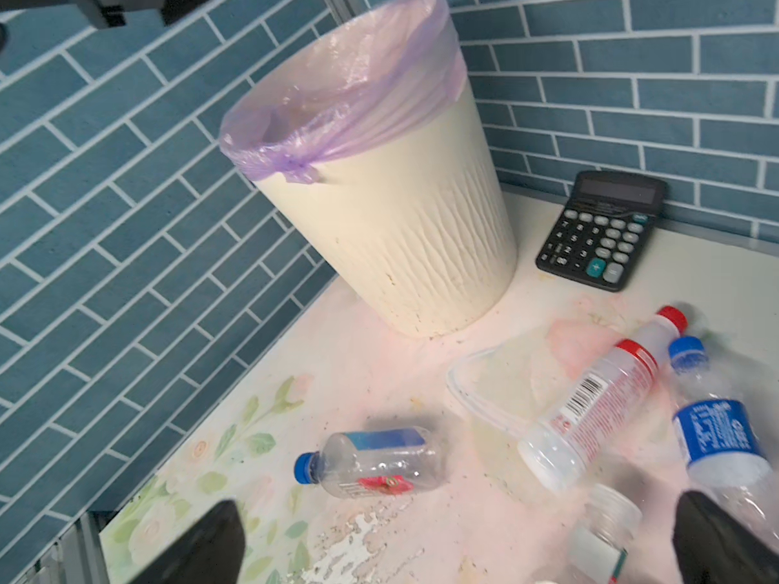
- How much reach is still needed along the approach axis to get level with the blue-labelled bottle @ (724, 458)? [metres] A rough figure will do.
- 0.16 m forward.
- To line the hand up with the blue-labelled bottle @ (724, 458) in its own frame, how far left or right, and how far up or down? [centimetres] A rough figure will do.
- You'd move 20 cm to the right and 17 cm down.
